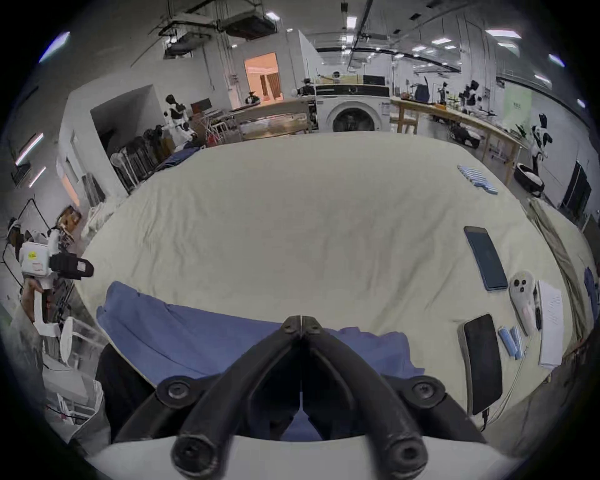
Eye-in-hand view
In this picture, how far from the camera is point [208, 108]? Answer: Approx. 402.9 centimetres
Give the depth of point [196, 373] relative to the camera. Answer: Approx. 19.2 centimetres
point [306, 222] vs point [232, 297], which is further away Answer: Point [306, 222]
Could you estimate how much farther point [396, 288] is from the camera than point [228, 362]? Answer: Approx. 4.6 centimetres
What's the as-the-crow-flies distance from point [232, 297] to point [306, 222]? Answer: Approx. 21.6 centimetres
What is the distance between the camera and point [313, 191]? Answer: Approx. 45.9 centimetres
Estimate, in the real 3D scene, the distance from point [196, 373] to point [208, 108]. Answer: Approx. 632.5 centimetres
